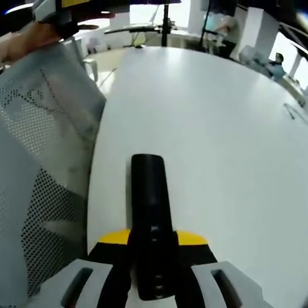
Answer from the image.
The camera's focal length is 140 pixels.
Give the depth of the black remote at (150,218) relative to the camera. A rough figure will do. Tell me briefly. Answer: Somewhere near 0.10 m.
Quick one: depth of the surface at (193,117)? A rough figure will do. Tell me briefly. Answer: Approximately 0.21 m.
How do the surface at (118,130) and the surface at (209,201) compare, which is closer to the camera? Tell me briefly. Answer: That's the surface at (209,201).
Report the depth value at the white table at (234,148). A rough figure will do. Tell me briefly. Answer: Estimated at 0.18 m.
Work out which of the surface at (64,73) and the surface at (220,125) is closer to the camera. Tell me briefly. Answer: The surface at (64,73), it seems.
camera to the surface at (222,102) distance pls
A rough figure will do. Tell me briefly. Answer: 0.25 m, roughly.
